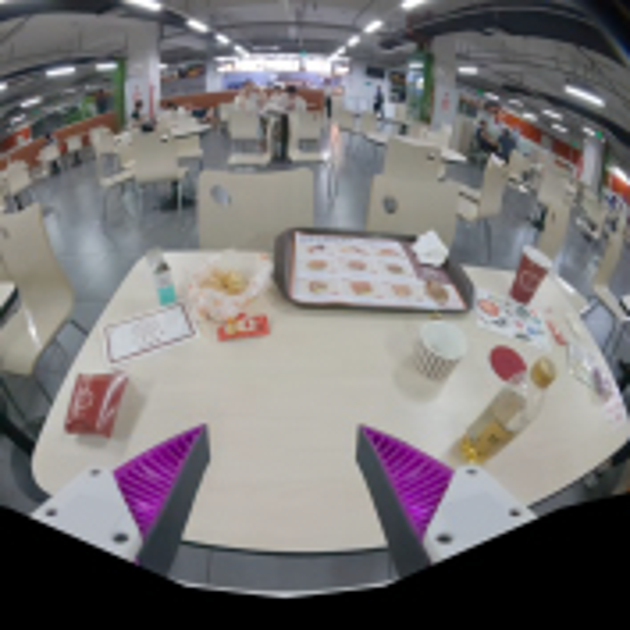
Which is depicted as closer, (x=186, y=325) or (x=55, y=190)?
(x=186, y=325)

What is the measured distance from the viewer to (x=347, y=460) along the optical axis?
346mm

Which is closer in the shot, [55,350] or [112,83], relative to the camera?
[55,350]

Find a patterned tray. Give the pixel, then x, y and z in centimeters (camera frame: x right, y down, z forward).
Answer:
(371, 268), at (12.2, -9.8, 64.8)

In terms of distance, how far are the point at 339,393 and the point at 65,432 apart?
40.2 centimetres

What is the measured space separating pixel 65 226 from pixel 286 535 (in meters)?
3.647

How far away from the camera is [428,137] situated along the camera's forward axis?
9.243 ft

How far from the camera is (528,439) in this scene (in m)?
0.365

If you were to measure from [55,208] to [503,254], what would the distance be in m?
5.380

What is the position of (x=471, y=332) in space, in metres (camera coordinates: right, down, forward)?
(0.299, 0.033, 0.538)

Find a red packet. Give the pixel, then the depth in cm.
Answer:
(97, 407), 30.8 cm

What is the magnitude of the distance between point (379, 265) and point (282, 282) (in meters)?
0.227

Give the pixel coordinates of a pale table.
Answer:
[297,382]

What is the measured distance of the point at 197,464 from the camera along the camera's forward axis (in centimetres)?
11.3

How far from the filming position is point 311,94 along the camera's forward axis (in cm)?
540.0

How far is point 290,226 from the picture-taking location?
885mm

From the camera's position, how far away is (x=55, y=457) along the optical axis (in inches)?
10.68

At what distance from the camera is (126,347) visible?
438 mm

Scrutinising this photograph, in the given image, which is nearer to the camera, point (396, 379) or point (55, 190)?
point (396, 379)

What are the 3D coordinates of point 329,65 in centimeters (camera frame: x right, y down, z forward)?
(52.3, -608.5, 575.0)
